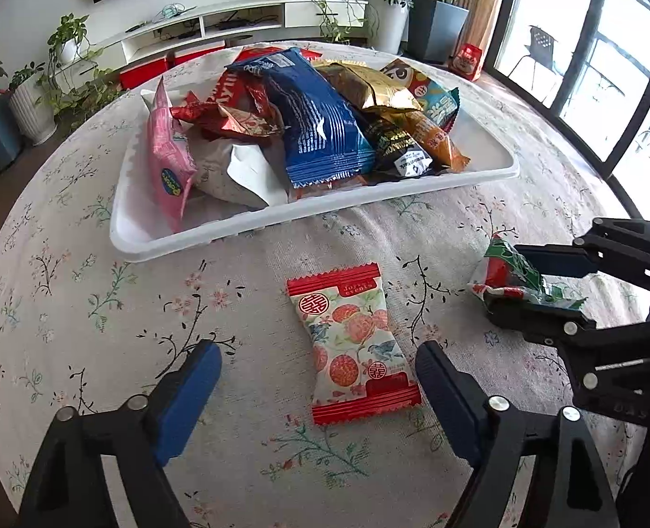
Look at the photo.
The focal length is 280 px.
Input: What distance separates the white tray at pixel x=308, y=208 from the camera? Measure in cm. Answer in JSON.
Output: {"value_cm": 13.7}
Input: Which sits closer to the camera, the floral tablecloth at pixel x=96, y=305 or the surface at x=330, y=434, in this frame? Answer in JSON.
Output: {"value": "surface at x=330, y=434"}
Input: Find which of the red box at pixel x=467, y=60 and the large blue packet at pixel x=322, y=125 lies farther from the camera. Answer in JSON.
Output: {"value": "red box"}
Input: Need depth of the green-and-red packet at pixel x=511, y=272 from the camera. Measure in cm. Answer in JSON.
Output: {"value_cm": 12.7}
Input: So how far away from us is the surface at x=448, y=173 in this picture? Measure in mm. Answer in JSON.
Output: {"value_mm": 170}
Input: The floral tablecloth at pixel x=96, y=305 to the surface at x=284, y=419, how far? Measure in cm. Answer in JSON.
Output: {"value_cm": 12.7}
